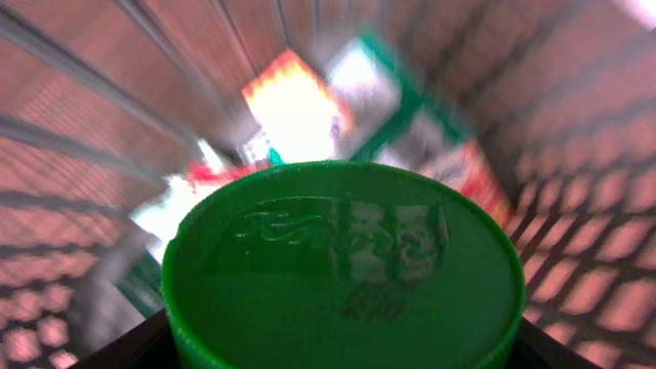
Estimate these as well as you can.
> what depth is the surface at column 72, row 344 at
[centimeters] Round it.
Approximately 25 cm.
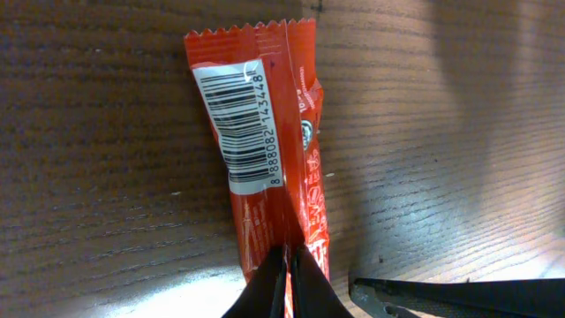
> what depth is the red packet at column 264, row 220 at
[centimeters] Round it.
Approximately 8 cm.
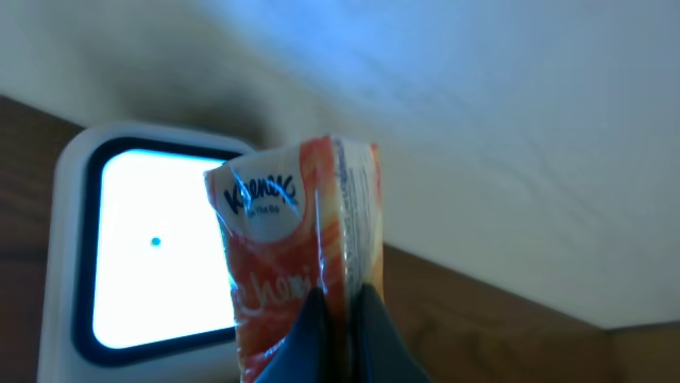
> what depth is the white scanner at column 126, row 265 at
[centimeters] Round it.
Approximately 13 cm.
